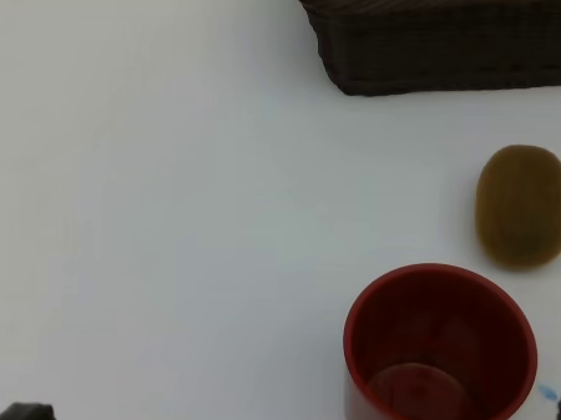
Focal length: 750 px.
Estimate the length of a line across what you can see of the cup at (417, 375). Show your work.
Physical span ≈ 7.8 cm
Edges: (348, 375), (534, 375)
Span in pixels = 534 - 348 = 186 px
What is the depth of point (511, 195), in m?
0.445
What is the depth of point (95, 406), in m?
0.415
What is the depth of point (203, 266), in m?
0.466
